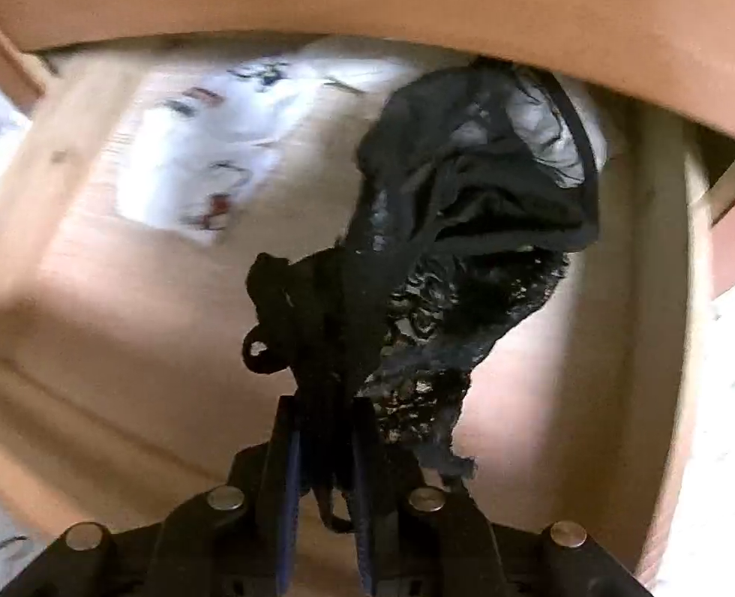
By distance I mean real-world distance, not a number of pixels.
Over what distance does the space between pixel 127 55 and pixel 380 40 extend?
18.3 centimetres

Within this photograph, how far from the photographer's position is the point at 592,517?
0.172m

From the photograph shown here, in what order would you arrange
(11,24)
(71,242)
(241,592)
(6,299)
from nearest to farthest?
(241,592) < (11,24) < (6,299) < (71,242)

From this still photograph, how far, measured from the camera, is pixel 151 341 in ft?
0.753

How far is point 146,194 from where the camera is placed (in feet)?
0.830

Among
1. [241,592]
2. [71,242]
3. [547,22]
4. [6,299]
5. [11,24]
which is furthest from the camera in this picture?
[71,242]

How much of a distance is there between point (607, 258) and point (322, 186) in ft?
0.526

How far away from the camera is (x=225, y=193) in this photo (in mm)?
247

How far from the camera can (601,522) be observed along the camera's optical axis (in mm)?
160

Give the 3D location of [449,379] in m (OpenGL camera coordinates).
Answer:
(0.028, -0.028, -0.155)

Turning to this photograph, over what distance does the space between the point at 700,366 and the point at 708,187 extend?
82 millimetres

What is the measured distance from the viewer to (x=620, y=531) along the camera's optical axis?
140mm

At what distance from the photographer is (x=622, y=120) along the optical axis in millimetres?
245

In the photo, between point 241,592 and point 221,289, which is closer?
point 241,592

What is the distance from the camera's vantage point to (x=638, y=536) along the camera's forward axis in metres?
0.126

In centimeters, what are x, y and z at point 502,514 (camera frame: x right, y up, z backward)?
(6.4, -9.9, -18.9)

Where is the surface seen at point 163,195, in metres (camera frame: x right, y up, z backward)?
(-0.121, 0.062, -0.250)

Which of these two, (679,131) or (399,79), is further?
(399,79)

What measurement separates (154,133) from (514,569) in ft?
0.978

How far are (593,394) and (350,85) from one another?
0.210 metres

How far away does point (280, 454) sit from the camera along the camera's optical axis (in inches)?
3.66

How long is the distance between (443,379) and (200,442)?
0.429 feet

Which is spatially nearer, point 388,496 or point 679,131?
point 388,496
